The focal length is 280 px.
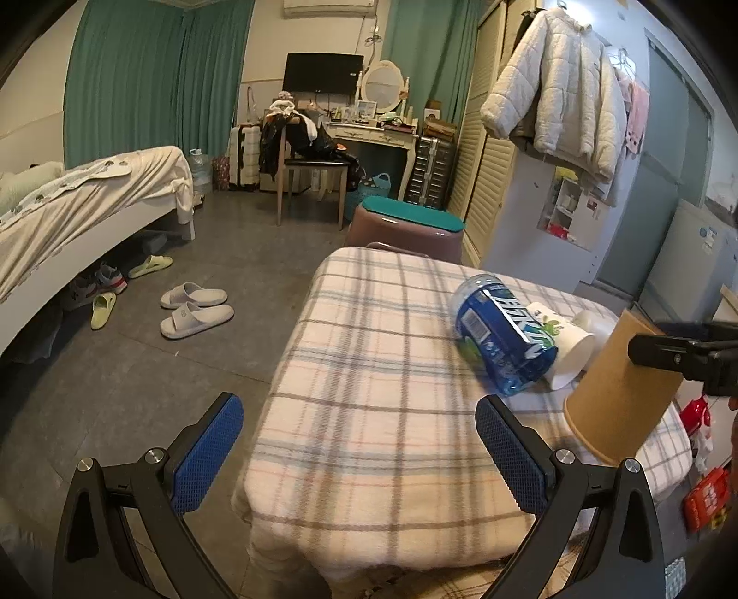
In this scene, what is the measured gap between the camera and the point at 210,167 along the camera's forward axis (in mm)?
2220

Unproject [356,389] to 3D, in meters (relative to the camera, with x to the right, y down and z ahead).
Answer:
(-0.002, 0.059, 0.222)

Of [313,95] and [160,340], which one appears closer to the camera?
[160,340]

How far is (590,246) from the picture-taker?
110.1cm

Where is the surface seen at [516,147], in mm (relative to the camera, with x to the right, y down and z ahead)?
(676, -722, 921)

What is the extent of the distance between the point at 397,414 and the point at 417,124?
2.573 metres

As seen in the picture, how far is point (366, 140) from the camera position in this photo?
77.27 inches

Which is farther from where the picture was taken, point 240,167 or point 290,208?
point 240,167

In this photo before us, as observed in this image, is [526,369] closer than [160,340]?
Yes

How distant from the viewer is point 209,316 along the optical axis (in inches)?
37.46

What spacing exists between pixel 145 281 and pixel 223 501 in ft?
3.662

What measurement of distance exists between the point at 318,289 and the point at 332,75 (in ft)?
8.889

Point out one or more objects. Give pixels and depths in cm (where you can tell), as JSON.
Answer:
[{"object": "white paper cup", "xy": [563, 346], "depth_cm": 21.7}, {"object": "blue-labelled plastic bottle", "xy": [503, 332], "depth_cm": 21.9}, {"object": "stool", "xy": [406, 231], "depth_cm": 72.0}, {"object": "bed", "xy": [83, 208]}]

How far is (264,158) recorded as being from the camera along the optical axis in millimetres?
1555

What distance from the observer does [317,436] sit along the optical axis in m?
0.184

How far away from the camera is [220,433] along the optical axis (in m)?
0.086

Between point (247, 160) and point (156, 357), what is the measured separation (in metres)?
2.127

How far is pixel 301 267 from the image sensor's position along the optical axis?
138.4 cm
